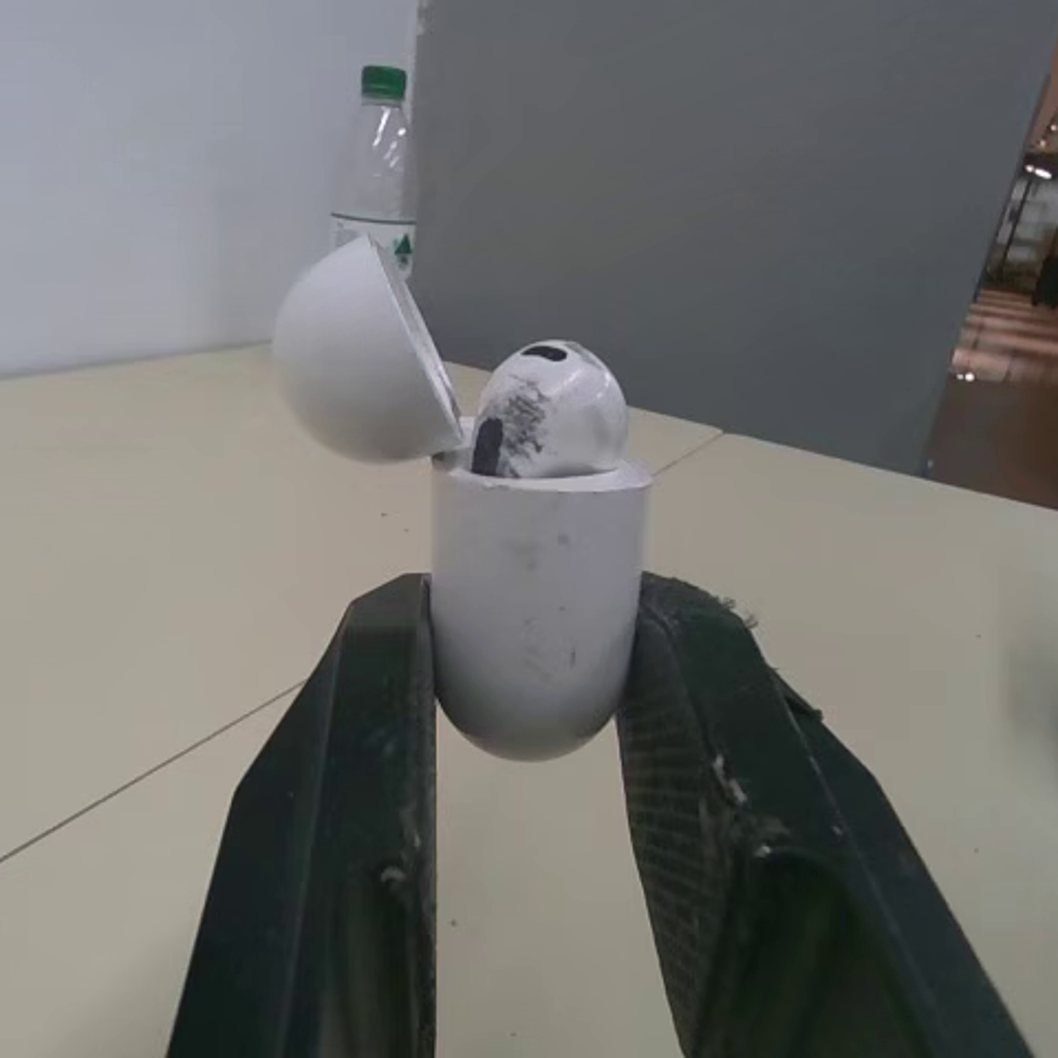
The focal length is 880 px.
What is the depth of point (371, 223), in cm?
62.5
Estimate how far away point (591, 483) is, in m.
0.076
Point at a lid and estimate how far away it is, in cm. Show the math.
Location: (360, 373)
Opposite edges: (313, 269), (400, 460)
Size in pixels = √((400 - 313)² + (460 - 269)²) = 210 px
True size ≈ 1.9 cm
Depth = focal length · true size / size in pixels = 880 · 1.9 / 210 = 8.0 cm
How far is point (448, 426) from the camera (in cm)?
7.6
